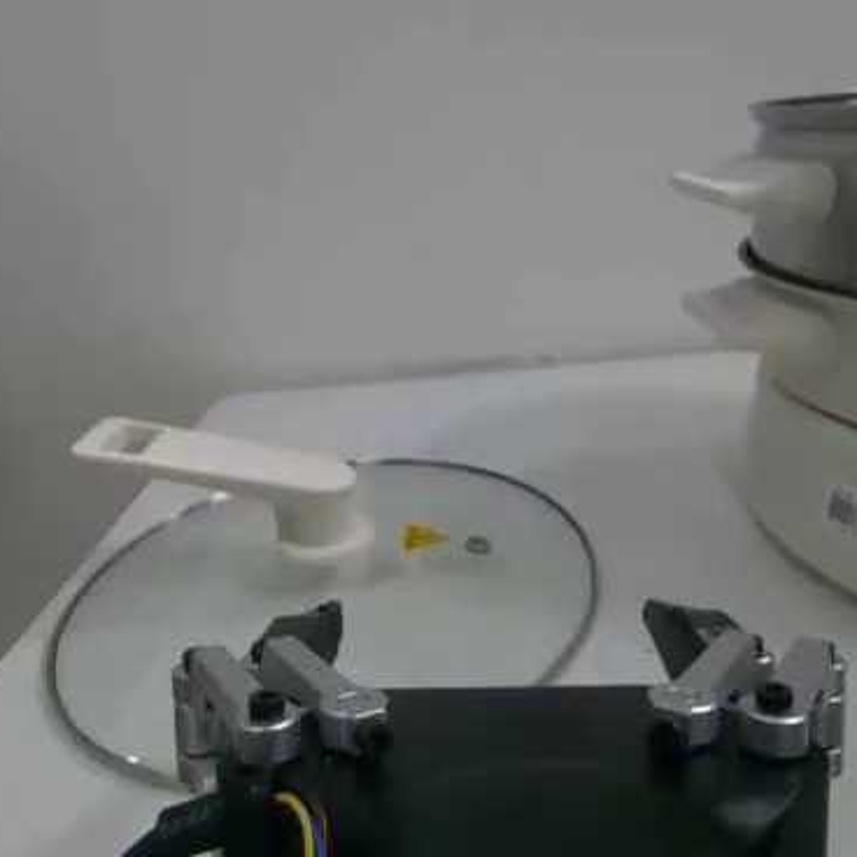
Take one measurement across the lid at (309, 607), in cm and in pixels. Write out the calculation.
Real size ≈ 28.3 cm
Edges: (47, 681), (581, 531)
Size in pixels = √((581 − 47)² + (681 − 531)²) = 555 px
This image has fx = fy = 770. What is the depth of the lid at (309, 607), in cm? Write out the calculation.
Distance = focal length × real size ÷ size in pixels = 770 × 28.3 ÷ 555 = 39.3 cm
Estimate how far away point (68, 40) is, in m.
0.617
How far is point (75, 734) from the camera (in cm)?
32.6
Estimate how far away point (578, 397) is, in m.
0.639
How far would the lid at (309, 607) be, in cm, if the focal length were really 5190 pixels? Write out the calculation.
Distance = focal length × real size ÷ size in pixels = 5190 × 28.3 ÷ 555 = 264.6 cm
